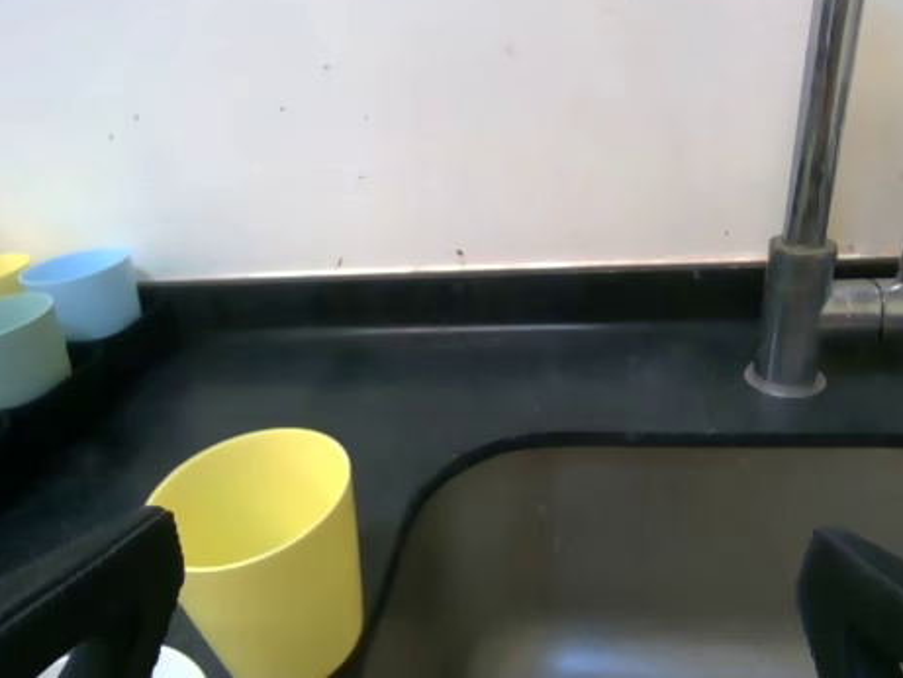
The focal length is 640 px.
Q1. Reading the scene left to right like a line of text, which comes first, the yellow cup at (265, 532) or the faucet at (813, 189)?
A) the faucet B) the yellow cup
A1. B

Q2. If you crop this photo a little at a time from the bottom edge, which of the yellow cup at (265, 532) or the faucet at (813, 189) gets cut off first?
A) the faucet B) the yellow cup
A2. B

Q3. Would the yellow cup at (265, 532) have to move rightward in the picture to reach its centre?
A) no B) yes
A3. B

